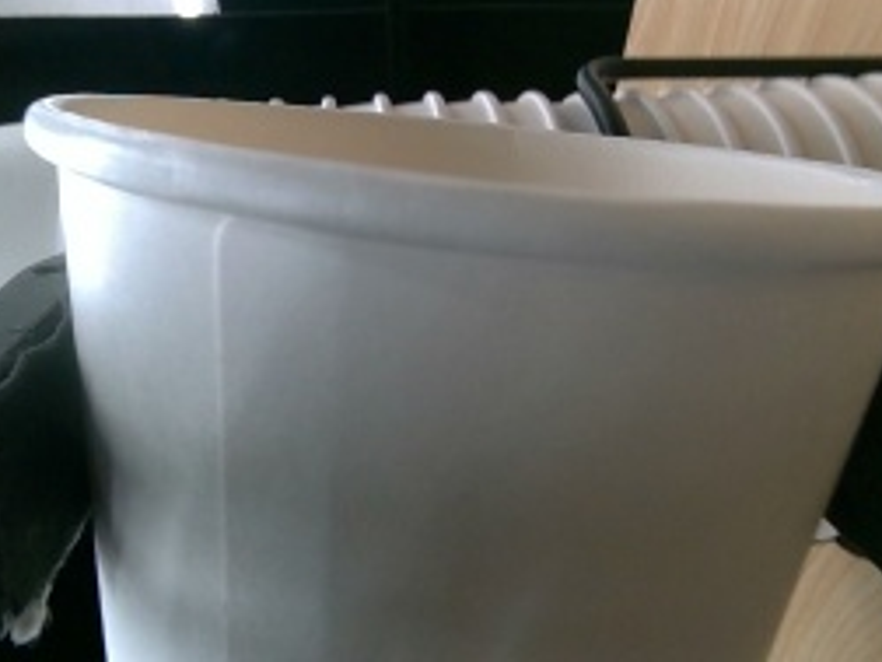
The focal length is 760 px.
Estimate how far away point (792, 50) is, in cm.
32.9
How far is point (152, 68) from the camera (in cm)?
143.4
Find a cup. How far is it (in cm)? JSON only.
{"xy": [481, 401], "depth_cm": 5.0}
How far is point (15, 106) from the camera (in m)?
1.404
